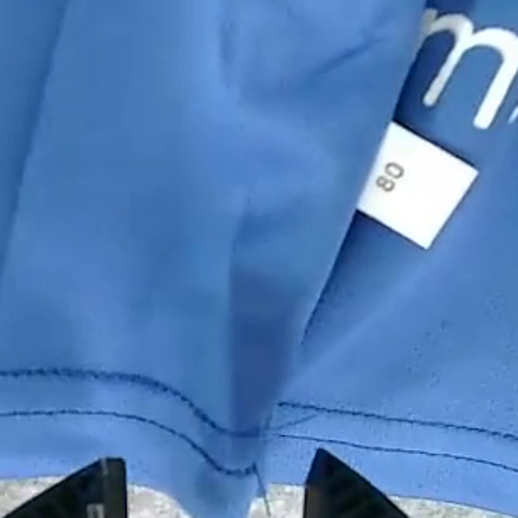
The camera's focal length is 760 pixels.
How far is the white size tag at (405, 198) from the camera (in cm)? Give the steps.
Physical size: about 1.6 cm
Endpoints: (388, 228), (435, 146)
Size in the image = sqrt((435 - 388)^2 + (228 - 146)^2) = 95 px
Depth = focal length * physical size / size in the image = 760 * 1.6 / 95 = 12.8 cm
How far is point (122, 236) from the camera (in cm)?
14.2
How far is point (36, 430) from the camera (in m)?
0.149
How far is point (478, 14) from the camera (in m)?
0.124
